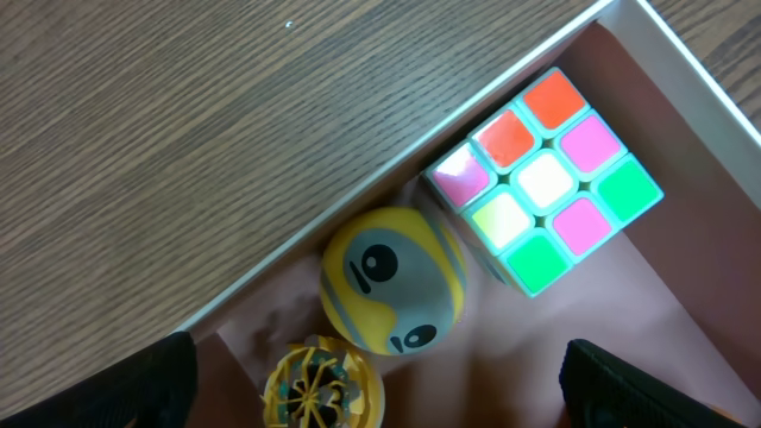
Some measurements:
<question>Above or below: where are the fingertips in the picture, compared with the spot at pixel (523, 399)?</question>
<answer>above</answer>
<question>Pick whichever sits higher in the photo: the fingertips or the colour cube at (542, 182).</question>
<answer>the colour cube at (542, 182)</answer>
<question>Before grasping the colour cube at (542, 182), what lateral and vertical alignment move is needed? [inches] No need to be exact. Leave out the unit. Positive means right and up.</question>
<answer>[+2, +1]</answer>
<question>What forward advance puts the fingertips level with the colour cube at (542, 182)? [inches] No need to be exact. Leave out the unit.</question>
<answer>2</answer>
